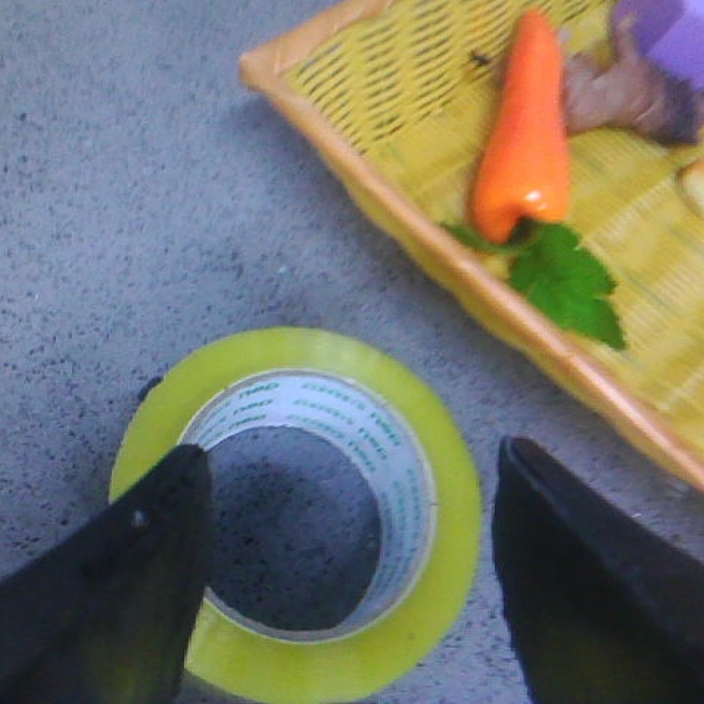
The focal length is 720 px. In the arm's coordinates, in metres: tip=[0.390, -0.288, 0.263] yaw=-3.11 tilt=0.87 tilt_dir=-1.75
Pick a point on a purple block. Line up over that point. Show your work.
Purple block: at (697, 36)
Going straight down, the gripper lands at: (247, 603)
Gap right in the picture: about 0.202 m
Gap up in the picture: about 0.280 m
Picture right, in the arm's axes = (cos(yaw), sin(yaw)) = (cos(-3.11), sin(-3.11)) = (-1.000, -0.032)
Picture up, in the arm's axes = (-sin(yaw), cos(yaw)) = (0.032, -1.000)
Move = gap right * picture right + gap up * picture up = 0.202 * (-1.000, -0.032) + 0.280 * (0.032, -1.000) = (-0.193, -0.286) m
Target = tip + move = (0.390, -0.288) + (-0.193, -0.286) = (0.197, -0.574) m
Distance to move = sqrt((-0.193)^2 + (-0.286)^2) = 0.345 m
Already lined up (within 0.02 m)? 0.345 >= 0.02, so no
